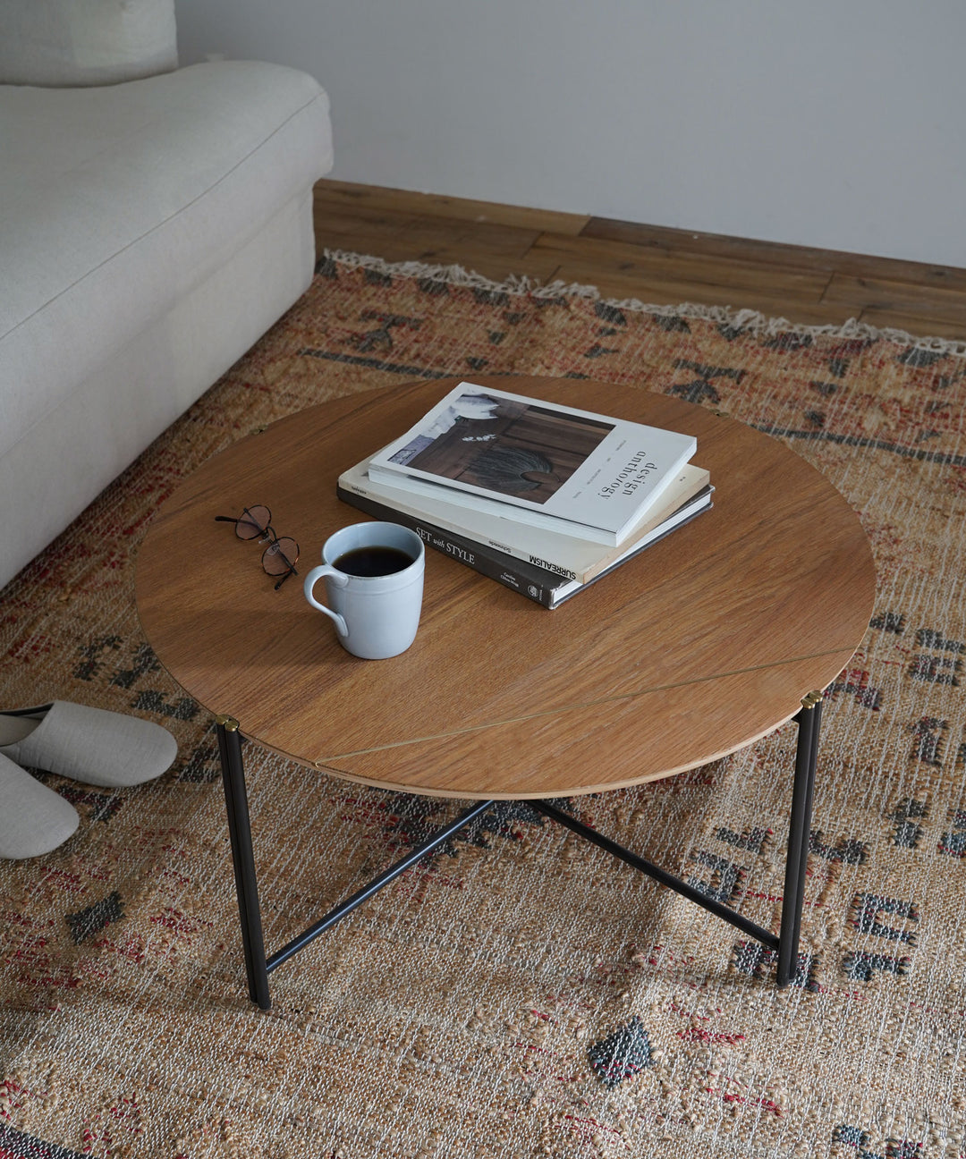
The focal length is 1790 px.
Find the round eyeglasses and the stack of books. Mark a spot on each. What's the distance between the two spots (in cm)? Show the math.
Round eyeglasses: at (266, 532), depth ≈ 176.5 cm
Stack of books: at (532, 486), depth ≈ 174.7 cm
Difference across the image ≈ 26.7 cm
Depth difference = 176.5 − 174.7 = 1.8 cm
Total distance = √(difference across the image² + depth difference²) = √(26.7² + 1.8²) = 26.8 cm
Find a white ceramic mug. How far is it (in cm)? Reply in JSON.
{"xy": [371, 596], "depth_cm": 155.4}
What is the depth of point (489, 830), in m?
1.964
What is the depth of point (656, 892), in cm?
188.7
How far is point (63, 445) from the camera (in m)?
2.315
